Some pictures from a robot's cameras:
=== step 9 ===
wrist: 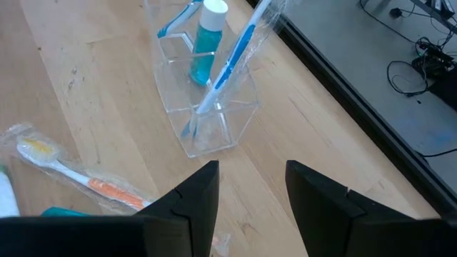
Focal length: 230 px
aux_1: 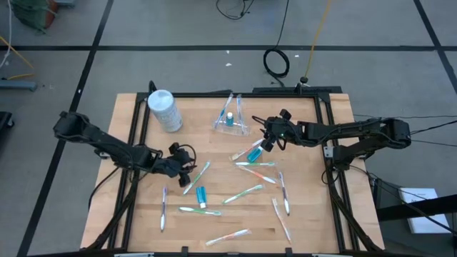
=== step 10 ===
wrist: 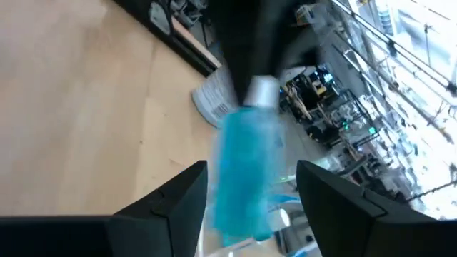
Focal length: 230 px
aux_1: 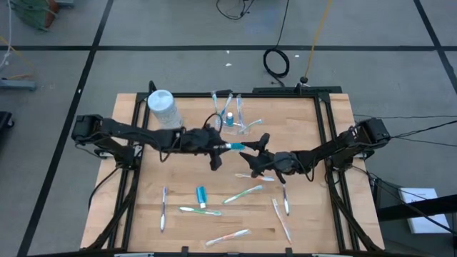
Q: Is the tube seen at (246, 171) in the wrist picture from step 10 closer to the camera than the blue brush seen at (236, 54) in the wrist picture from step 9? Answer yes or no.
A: Yes.
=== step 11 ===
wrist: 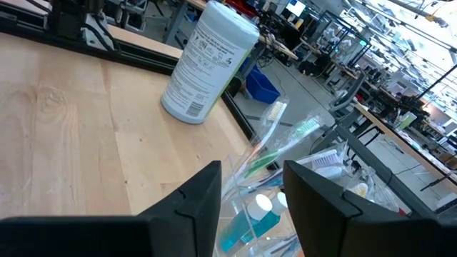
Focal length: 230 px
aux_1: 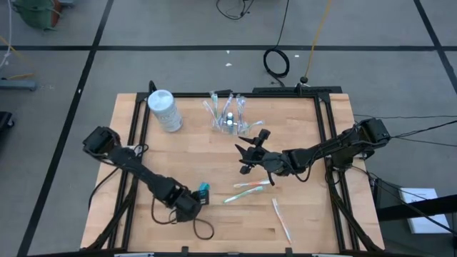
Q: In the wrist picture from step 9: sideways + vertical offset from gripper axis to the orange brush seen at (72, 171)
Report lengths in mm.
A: left by 147 and down by 48
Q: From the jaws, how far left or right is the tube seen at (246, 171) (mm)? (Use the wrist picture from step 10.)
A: left by 1
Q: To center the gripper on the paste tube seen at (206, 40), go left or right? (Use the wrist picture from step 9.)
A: left
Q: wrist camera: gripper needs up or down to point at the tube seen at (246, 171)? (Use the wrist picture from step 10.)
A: down
